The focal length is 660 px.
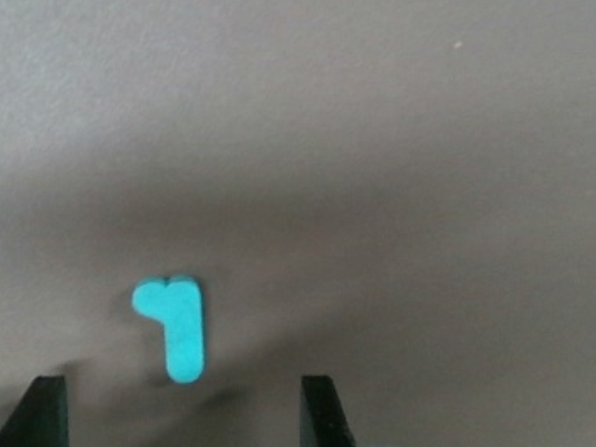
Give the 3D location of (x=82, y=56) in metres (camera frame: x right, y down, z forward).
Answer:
(-0.054, -0.041, 0.156)

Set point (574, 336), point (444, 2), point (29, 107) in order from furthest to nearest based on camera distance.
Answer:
point (574, 336) → point (444, 2) → point (29, 107)

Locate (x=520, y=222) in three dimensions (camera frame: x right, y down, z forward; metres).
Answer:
(0.061, -0.001, 0.190)

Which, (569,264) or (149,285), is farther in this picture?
(569,264)

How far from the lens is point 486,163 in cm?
18.5

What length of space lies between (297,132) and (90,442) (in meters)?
0.096

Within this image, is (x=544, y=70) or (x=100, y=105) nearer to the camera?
(x=100, y=105)

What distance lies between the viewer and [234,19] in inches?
6.44

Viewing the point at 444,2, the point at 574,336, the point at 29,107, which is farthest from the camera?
the point at 574,336

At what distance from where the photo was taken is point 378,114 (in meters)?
0.176

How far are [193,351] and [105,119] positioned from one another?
0.204 feet

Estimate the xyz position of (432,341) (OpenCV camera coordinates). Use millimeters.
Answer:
(36, 32, 188)

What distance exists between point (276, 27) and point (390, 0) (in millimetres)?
32

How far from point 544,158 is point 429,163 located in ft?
0.111

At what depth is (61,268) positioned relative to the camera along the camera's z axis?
0.162 meters

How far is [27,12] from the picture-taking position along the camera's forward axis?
5.95 inches

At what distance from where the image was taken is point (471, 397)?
0.633 ft

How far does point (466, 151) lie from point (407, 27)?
3.7 cm

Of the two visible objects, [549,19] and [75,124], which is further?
[549,19]

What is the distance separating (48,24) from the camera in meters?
0.153

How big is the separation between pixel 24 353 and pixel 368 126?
0.348ft

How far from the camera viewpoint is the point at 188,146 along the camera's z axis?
0.165m

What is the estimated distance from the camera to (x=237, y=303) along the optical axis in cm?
17.4
